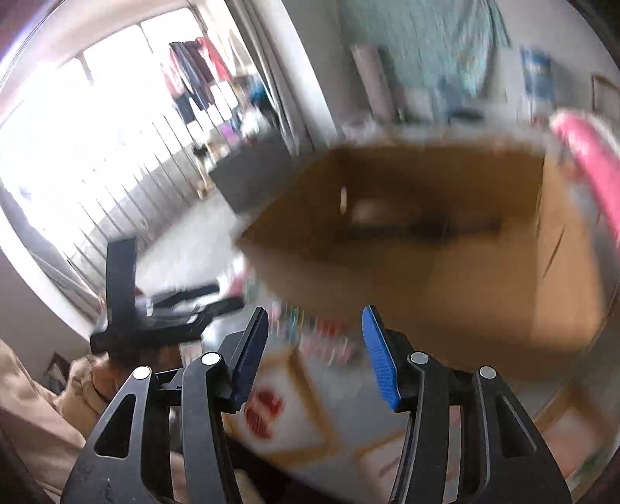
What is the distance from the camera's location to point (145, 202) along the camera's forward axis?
1.865 metres

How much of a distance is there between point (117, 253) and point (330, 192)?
253mm

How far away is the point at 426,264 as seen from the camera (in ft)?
0.792

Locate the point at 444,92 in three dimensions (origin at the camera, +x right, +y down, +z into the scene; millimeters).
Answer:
(977, -1254, 1325)

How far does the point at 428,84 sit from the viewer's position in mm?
1349

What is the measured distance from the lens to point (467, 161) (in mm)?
229

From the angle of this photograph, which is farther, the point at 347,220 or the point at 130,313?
the point at 347,220

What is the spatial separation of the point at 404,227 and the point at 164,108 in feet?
8.273

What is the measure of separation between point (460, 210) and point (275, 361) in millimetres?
300

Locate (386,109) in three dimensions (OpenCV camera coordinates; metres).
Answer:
(0.563, -1.183, 1.613)

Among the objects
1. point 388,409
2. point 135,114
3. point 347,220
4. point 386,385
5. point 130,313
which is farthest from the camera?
point 135,114

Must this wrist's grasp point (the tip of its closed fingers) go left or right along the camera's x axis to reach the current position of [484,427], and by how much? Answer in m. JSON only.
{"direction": "right", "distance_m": 0.044}

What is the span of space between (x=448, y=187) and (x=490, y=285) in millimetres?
140

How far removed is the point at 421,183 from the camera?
28.7 centimetres

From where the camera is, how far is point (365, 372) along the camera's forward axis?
0.192 meters

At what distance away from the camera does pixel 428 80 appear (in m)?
1.325

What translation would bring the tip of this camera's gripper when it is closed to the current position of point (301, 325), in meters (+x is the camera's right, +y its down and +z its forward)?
(-0.018, 0.040, 0.123)

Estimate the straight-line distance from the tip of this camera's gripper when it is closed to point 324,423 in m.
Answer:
0.117

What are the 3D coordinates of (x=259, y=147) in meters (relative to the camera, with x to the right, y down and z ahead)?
(-0.369, -0.688, 1.391)

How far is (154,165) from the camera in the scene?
1.809 meters

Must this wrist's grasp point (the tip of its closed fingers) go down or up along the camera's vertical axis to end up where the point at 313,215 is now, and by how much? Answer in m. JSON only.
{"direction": "up", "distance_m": 0.084}

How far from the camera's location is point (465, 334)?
120 mm

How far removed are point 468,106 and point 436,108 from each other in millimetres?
272

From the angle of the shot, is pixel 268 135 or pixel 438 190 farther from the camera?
pixel 268 135

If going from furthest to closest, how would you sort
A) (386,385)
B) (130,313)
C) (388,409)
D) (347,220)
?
(347,220), (388,409), (130,313), (386,385)

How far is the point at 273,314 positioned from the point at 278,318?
0.033ft
